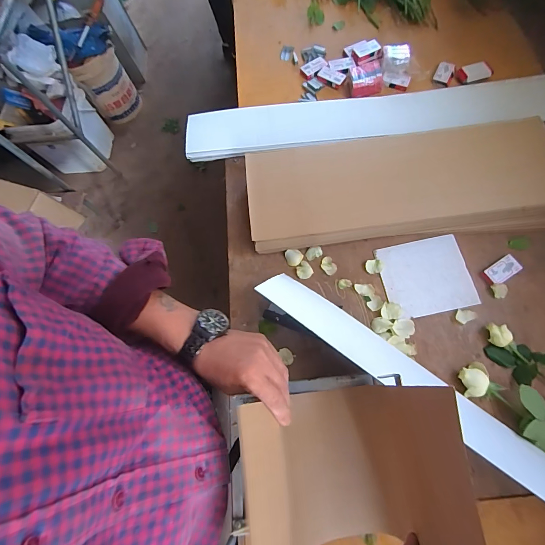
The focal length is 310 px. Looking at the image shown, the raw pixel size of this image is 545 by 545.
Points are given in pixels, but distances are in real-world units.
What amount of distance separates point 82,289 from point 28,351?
163 mm

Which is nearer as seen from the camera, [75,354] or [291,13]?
[75,354]

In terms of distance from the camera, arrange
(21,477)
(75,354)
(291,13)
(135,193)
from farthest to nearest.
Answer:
(135,193) → (291,13) → (75,354) → (21,477)

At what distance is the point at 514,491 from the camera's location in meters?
0.482

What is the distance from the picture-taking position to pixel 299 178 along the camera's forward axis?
26.04 inches

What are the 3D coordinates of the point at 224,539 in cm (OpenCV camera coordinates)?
(-6.6, 39.0, 47.7)

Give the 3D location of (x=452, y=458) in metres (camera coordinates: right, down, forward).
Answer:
(0.263, 0.264, 0.434)

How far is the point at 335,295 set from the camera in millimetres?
618

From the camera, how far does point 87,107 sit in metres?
1.472

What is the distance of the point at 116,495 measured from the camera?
240 millimetres

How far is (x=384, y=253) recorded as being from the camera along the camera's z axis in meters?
0.627

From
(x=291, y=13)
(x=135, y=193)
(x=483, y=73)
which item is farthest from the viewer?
(x=135, y=193)

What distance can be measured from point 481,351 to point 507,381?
0.064 metres

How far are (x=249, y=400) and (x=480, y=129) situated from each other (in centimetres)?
70.9

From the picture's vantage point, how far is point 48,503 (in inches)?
7.19

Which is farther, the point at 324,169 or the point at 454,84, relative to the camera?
the point at 454,84

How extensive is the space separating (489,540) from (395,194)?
0.604m

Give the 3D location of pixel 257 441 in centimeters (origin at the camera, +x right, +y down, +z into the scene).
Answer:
(-2.0, 28.4, 54.0)

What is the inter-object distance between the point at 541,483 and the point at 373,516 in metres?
0.236

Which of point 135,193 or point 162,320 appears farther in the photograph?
point 135,193

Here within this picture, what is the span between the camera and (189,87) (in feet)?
5.803

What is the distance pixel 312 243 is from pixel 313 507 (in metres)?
0.446

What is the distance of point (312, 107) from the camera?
0.729 meters
